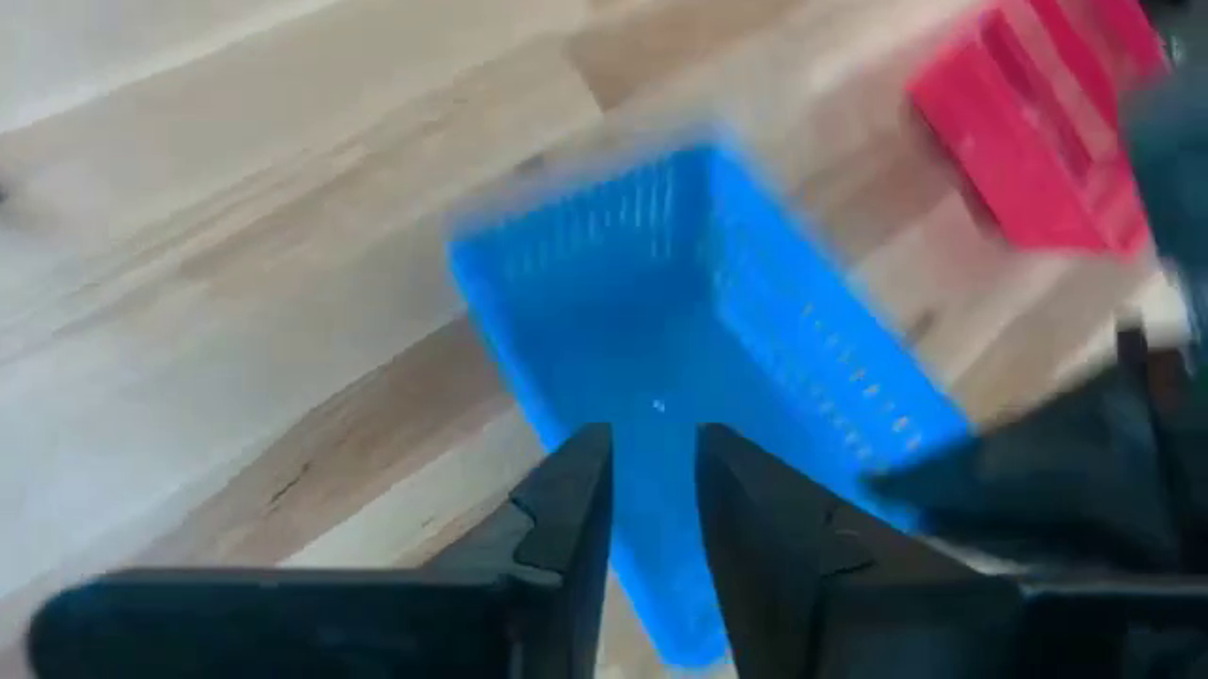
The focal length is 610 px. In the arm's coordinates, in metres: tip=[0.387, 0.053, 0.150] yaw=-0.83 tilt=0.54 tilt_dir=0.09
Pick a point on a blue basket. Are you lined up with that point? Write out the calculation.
Blue basket: at (672, 319)
Spot straight below the gripper: (502, 417)
Offset right in the picture ~ 0.079 m
Offset up in the picture ~ 0.045 m
Picture right, in the arm's axes = (cos(yaw), sin(yaw)) = (cos(-0.83), sin(-0.83)) = (0.675, -0.738)
Picture up, in the arm's axes = (-sin(yaw), cos(yaw)) = (0.738, 0.675)
Move = offset right * picture right + offset up * picture up = 0.079 * (0.675, -0.738) + 0.045 * (0.738, 0.675) = (0.087, -0.028) m
New position = tip + move = (0.387, 0.053) + (0.087, -0.028) = (0.474, 0.025) m
Distance to move = sqrt(0.087**2 + (-0.028)**2) = 0.091 m
Lined up (within 0.02 m)? 0.091 >= 0.02, so no
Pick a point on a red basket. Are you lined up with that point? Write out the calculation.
Red basket: at (1008, 142)
Spot straight below the gripper: (502, 417)
Offset right in the picture ~ 0.259 m
Offset up in the picture ~ 0.143 m
Picture right, in the arm's axes = (cos(yaw), sin(yaw)) = (cos(-0.83), sin(-0.83)) = (0.675, -0.738)
Picture up, in the arm's axes = (-sin(yaw), cos(yaw)) = (0.738, 0.675)
Move = offset right * picture right + offset up * picture up = 0.259 * (0.675, -0.738) + 0.143 * (0.738, 0.675) = (0.280, -0.095) m
New position = tip + move = (0.387, 0.053) + (0.280, -0.095) = (0.667, -0.042) m
Distance to move = sqrt(0.280**2 + (-0.095)**2) = 0.296 m
Lined up (within 0.02 m)? 0.296 >= 0.02, so no
